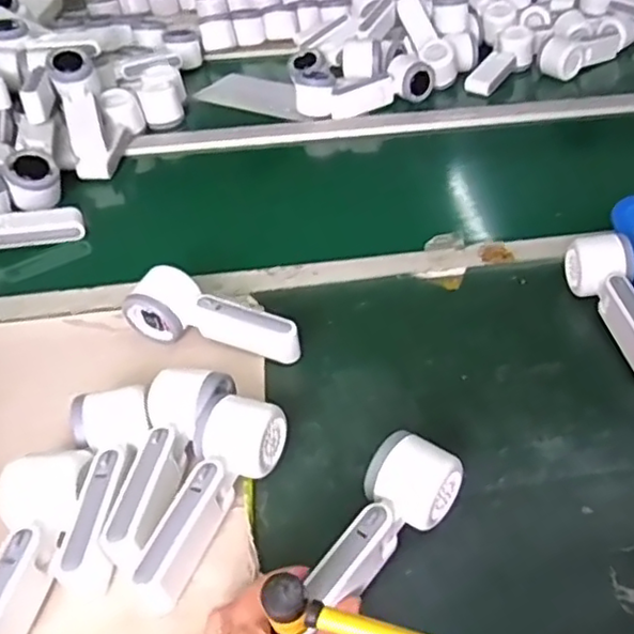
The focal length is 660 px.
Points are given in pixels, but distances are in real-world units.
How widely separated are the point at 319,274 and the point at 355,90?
440 millimetres

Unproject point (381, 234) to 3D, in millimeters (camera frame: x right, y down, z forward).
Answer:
(100, -124, 1012)

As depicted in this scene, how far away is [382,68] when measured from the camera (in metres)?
1.028

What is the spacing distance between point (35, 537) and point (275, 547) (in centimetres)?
16.0

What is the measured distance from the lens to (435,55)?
3.420 feet

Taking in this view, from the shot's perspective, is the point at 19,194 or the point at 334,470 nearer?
the point at 334,470

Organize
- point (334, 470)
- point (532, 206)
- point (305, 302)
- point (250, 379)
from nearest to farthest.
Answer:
point (334, 470), point (250, 379), point (305, 302), point (532, 206)

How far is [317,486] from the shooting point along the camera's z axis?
52.8 centimetres

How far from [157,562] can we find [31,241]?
499mm

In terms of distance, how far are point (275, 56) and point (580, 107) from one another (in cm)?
56.1

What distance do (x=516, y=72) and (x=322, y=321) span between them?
66.5 cm

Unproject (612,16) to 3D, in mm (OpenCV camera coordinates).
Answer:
(515, -524, 1130)

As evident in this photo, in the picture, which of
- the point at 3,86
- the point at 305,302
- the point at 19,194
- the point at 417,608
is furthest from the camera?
the point at 3,86

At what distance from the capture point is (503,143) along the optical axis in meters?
1.722

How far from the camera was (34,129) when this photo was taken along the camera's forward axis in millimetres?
948

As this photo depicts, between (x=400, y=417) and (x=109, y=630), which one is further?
(x=400, y=417)

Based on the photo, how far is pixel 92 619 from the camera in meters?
0.464

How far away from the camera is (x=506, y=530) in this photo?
0.468 metres

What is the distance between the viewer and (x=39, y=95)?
953 mm

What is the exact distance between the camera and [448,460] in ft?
1.547

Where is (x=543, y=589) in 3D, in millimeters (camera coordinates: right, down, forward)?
(157, 189, 434)

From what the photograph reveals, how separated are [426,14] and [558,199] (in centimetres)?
83.6

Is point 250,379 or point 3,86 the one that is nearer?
point 250,379
